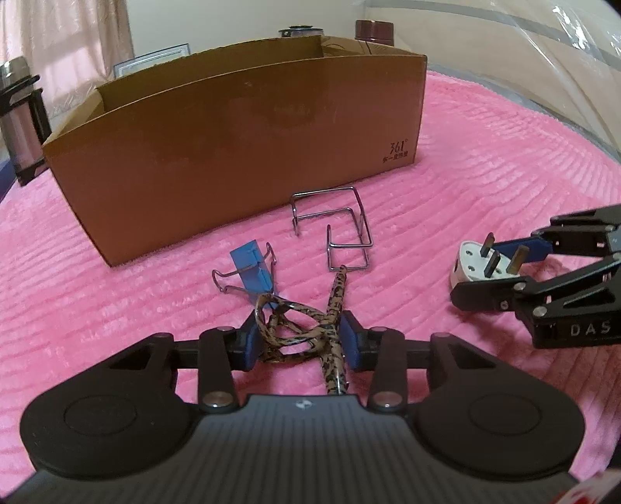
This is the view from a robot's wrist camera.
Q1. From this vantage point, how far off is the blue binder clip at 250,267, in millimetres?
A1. 171 millimetres

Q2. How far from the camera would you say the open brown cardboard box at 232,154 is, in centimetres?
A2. 20.6 centimetres

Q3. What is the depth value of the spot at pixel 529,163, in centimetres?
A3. 33.3 centimetres

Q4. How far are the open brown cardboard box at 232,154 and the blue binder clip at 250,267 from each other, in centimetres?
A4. 9.1 centimetres

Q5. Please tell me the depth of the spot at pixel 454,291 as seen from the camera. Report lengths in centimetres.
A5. 16.0 centimetres

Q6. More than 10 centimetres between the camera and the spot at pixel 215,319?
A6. yes

